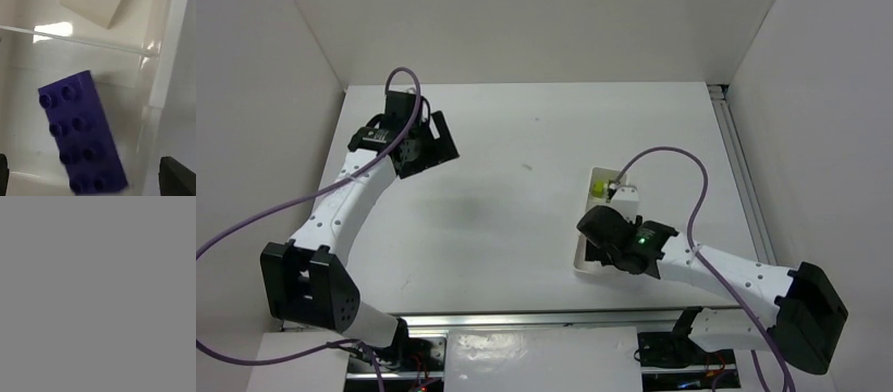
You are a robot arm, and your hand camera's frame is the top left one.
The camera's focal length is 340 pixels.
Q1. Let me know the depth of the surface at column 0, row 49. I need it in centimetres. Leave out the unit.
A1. 19.8

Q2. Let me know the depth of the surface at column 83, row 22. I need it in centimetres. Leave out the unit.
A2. 20.8

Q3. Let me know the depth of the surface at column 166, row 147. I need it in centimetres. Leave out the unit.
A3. 21.8

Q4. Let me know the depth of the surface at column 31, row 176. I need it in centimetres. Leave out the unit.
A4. 22.2

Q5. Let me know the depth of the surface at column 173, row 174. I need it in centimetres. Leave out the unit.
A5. 12.3

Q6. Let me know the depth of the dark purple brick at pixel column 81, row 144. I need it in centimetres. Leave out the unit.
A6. 16.5

